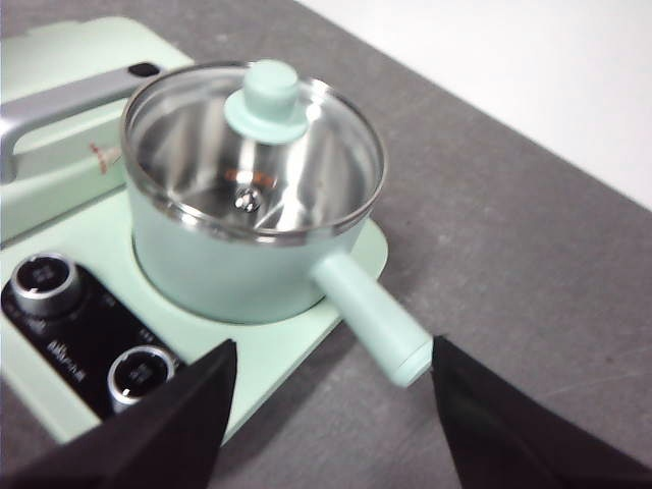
Return the name of the smaller real object: the lid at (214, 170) or the knob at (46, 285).
A) the knob B) the lid
A
From the camera's view, does the knob sit to the right or to the left of the lid?
A) right B) left
B
To get to the lid, what vertical direction in the photo does the knob need to move in?
A) down B) up
B
